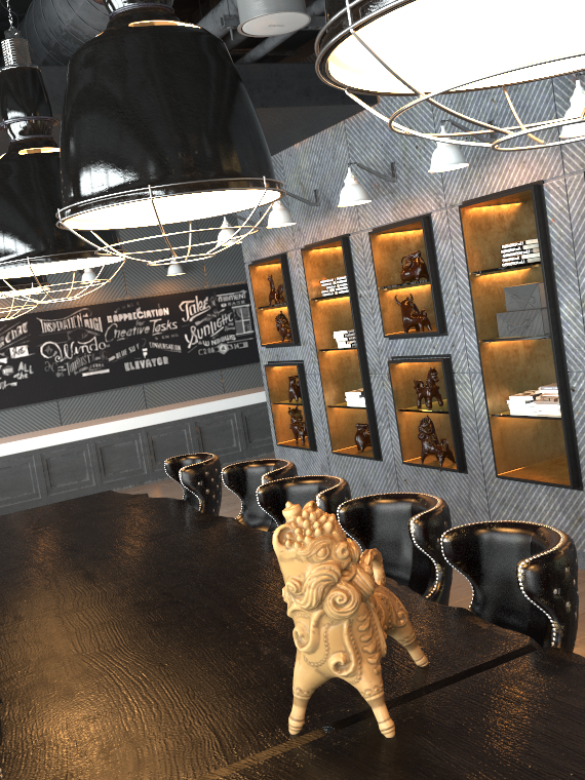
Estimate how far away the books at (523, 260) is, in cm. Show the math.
Edges: (501, 261), (540, 257)
True span ≈ 24.5 cm
Span in the image = √((540 − 501)² + (261 − 257)²) = 39 px
Focal length ≈ 910 px
Depth = focal length × true span ÷ span in the image = 910 × 24.5 ÷ 39 = 571.7 cm
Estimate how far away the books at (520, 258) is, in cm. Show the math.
Edges: (501, 261), (540, 256)
True span ≈ 24.4 cm
Span in the image = √((540 − 501)² + (261 − 256)²) = 39 px
Depth = focal length × true span ÷ span in the image = 910 × 24.4 ÷ 39 = 569.3 cm
